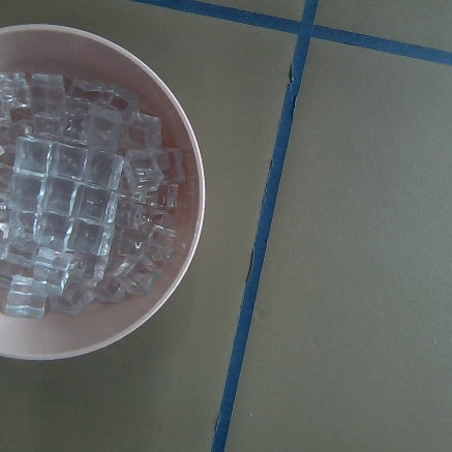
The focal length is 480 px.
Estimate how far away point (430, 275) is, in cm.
38.1
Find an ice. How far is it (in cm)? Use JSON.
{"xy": [27, 297], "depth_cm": 33.3}
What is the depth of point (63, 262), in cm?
33.2
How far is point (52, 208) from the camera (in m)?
0.33
